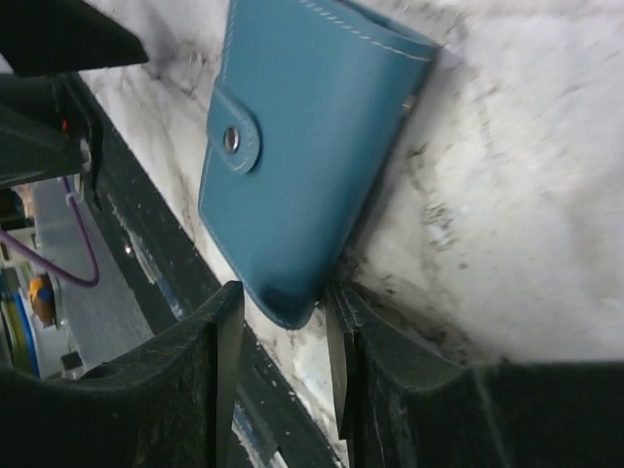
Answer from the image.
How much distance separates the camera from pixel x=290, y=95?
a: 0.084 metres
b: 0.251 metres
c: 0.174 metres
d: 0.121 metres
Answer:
d
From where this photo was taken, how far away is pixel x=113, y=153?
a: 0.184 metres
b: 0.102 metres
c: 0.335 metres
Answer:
c
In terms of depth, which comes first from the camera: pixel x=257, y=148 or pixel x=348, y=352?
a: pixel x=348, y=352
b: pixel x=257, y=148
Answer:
a
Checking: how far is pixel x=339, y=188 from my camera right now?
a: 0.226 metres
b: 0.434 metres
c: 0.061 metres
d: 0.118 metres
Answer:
d
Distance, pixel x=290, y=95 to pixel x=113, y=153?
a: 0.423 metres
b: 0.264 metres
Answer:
b
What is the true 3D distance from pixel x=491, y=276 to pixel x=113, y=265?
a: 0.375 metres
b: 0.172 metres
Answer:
a
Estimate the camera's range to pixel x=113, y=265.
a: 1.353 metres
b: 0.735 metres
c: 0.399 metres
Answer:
c
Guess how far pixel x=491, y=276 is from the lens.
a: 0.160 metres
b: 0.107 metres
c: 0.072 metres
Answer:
b
